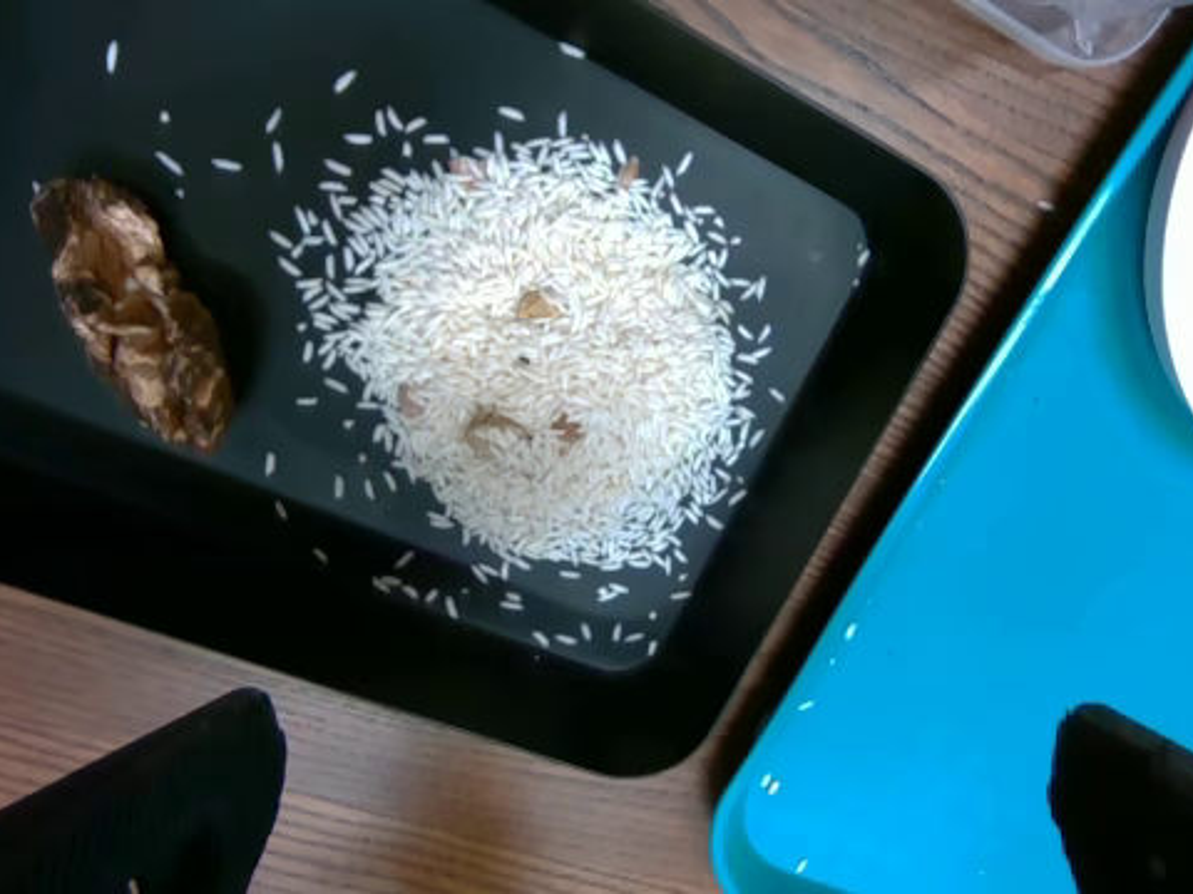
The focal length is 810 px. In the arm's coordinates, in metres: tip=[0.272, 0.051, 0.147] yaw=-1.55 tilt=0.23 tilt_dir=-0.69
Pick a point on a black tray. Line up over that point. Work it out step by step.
Black tray: at (36, 492)
Spot straight below the gripper: (591, 430)
Offset right in the image ~ -0.151 m
Offset up in the image ~ -0.015 m
Image right, in the arm's axes = (cos(yaw), sin(yaw)) = (cos(-1.55), sin(-1.55)) = (0.021, -1.000)
Image up, in the arm's axes = (-sin(yaw), cos(yaw)) = (1.000, 0.021)
Move = offset right * image right + offset up * image up = -0.151 * (0.021, -1.000) + (-0.015) * (1.000, 0.021) = (-0.018, 0.151) m
Target = tip + move = (0.272, 0.051) + (-0.018, 0.151) = (0.254, 0.202) m
Distance to move = sqrt((-0.018)**2 + 0.151**2) = 0.152 m
Lined up before moving (within 0.02 m)? 0.152 >= 0.02, so no
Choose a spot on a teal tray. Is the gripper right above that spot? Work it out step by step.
Teal tray: at (1092, 572)
Spot straight below the gripper: (591, 430)
Offset right in the image ~ 0.176 m
Offset up in the image ~ -0.060 m
Image right, in the arm's axes = (cos(yaw), sin(yaw)) = (cos(-1.55), sin(-1.55)) = (0.021, -1.000)
Image up, in the arm's axes = (-sin(yaw), cos(yaw)) = (1.000, 0.021)
Move = offset right * image right + offset up * image up = 0.176 * (0.021, -1.000) + (-0.060) * (1.000, 0.021) = (-0.056, -0.177) m
Target = tip + move = (0.272, 0.051) + (-0.056, -0.177) = (0.216, -0.126) m
Distance to move = sqrt((-0.056)**2 + (-0.177)**2) = 0.186 m
Lined up (within 0.02 m)? 0.186 >= 0.02, so no
